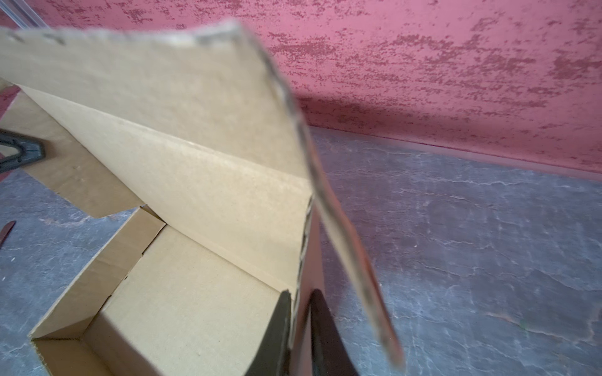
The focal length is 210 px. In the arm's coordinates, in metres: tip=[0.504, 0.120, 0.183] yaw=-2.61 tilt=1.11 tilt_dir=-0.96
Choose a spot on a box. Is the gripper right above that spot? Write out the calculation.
Box: at (161, 282)
Spot straight below the gripper: (298, 304)
Gap right in the image ~ -0.205 m
Gap up in the image ~ 0.051 m
Image right, in the arm's axes = (cos(yaw), sin(yaw)) = (cos(-2.61), sin(-2.61)) = (-0.862, -0.507)
Image up, in the arm's axes = (-sin(yaw), cos(yaw)) = (0.507, -0.862)
Move = gap right * image right + gap up * image up = -0.205 * (-0.862, -0.507) + 0.051 * (0.507, -0.862) = (0.203, 0.060) m
Goal = tip + move = (0.504, 0.120) + (0.203, 0.060) = (0.707, 0.180) m
Length of the move = sqrt(0.203**2 + 0.060**2) = 0.212 m
Lined up (within 0.02 m)? 0.212 >= 0.02, so no
